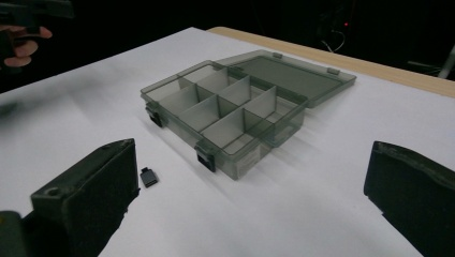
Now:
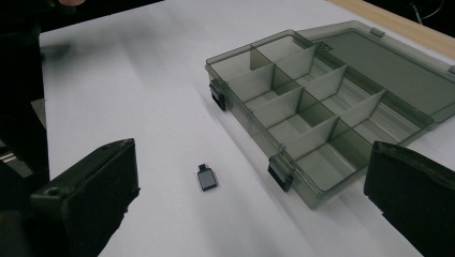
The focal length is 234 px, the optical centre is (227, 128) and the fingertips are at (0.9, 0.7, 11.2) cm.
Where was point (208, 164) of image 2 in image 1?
[149, 167]
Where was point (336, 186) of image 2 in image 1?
[240, 150]
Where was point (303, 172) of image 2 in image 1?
[217, 147]
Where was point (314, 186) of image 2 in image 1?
[226, 154]
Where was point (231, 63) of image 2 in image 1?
[163, 91]
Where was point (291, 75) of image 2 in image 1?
[211, 90]
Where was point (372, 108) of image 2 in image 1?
[274, 102]
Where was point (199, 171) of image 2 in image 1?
[141, 173]
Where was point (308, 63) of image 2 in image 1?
[225, 81]
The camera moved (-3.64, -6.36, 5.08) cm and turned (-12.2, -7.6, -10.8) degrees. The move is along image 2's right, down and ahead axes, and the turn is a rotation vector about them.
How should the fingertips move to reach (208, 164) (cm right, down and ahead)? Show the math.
Same point in image 1: (149, 167)
Lens distortion: small
Without the rotation = (149, 167) rotated by (12.2, 7.6, 10.8) degrees = (181, 105)
Disparity in y = 105 - 164 = -59 px
Pixels from centre = 105 - 128 = -23 px
Depth = (focal length * move down - pixels from centre * move ahead) / disparity = (234 * (-6.36) - (-23) * 5.08) / (-59) = (-1488.24 - (-116.84)) / (-59) = -1371.4 / (-59) = 23.2 cm
Right of the camera = (x - centre x) * depth / focal length = (208 - 227) * 23.2 / 234 = -1.9 cm
Down from the camera = (y - centre y) * depth / focal length = (164 - 128) * 23.2 / 234 = 3.6 cm
From the fingertips = (right, down, depth) - fingertips = (-1.9, 3.6, 23.2) - (0.9, 0.7, 11.2) = (-2.8, 2.9, 12.0) cm
Is that point where the fingertips would close? no
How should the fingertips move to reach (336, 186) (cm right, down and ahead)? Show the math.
Same point in image 1: (240, 150)
Lens distortion: small
Without the rotation = (240, 150) rotated by (12.2, 7.6, 10.8) degrees = (272, 105)
Disparity in y = 105 - 186 = -81 px
Pixels from centre = 105 - 128 = -23 px
Depth = (focal length * move down - pixels from centre * move ahead) / disparity = (234 * (-6.36) - (-23) * 5.08) / (-81) = (-1488.24 - (-116.84)) / (-81) = -1371.4 / (-81) = 16.9 cm
Right of the camera = (x - centre x) * depth / focal length = (336 - 227) * 16.9 / 234 = 7.9 cm
Down from the camera = (y - centre y) * depth / focal length = (186 - 128) * 16.9 / 234 = 4.2 cm
From the fingertips = (right, down, depth) - fingertips = (7.9, 4.2, 16.9) - (0.9, 0.7, 11.2) = (7.0, 3.5, 5.7) cm
Is that point where the fingertips would close? no
